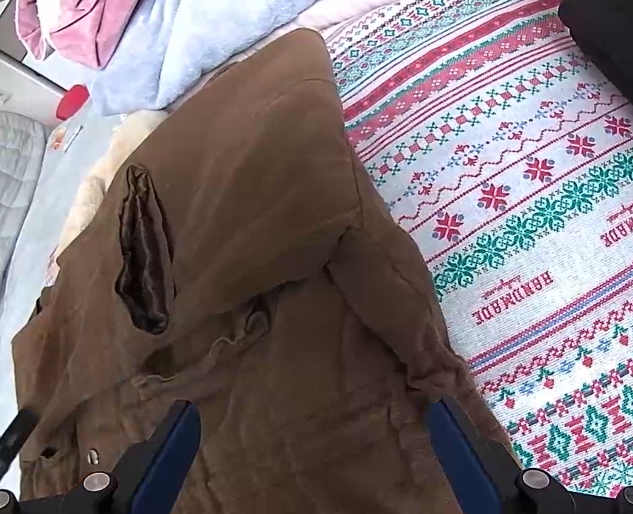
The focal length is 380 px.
The surface at <625, 160> and the surface at <590, 87> sit about 0.061m from each other.
The surface at <26, 365> and the surface at <161, 180> sit about 0.354m from each other.
The surface at <287, 372> and the surface at <214, 264> sit about 0.094m from each other.
Checking the surface at <576, 233> against the surface at <26, 365>, the farther from the camera turns out to be the surface at <26, 365>.
The estimated depth of the surface at <590, 87> from the camera is 0.176m.
When the surface at <625, 160> and the surface at <161, 180> are compared by distance to the camera, the closer is the surface at <625, 160>.
From where the picture was taken, the surface at <214, 264> is about 0.249m away.
